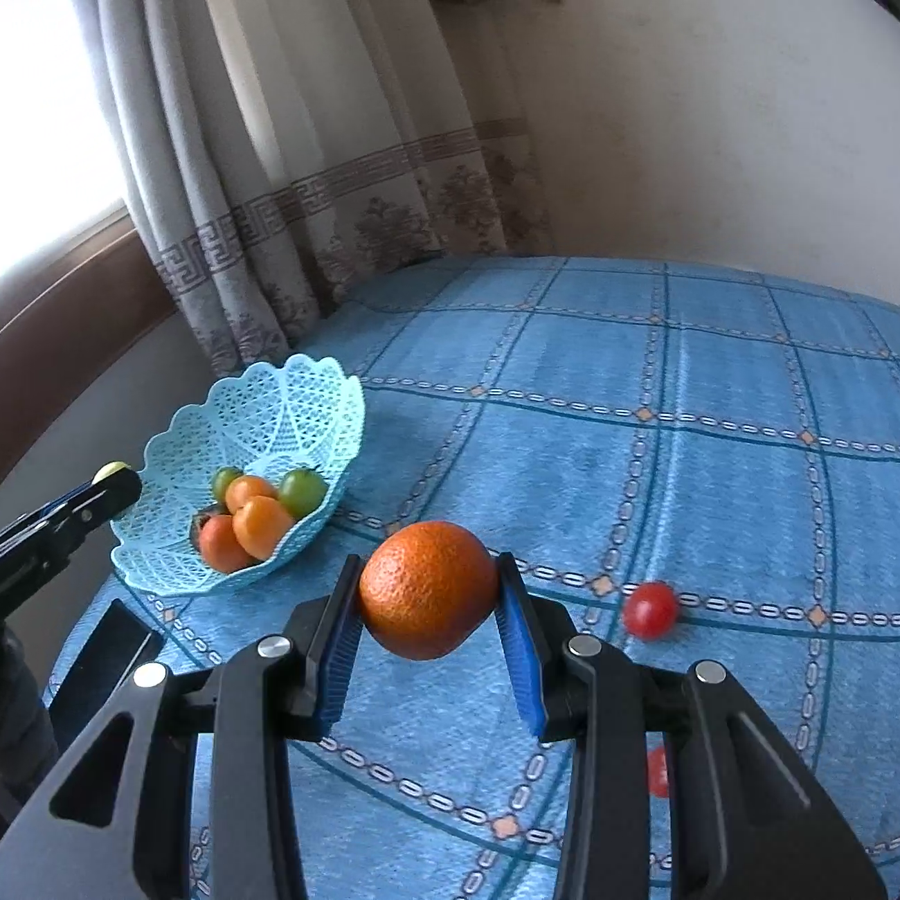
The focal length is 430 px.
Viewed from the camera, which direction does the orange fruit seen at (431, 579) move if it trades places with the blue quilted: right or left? right
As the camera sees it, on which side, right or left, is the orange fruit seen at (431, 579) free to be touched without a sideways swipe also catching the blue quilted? left
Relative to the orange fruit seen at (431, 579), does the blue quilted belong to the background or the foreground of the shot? the background
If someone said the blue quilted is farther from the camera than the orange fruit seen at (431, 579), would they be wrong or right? right
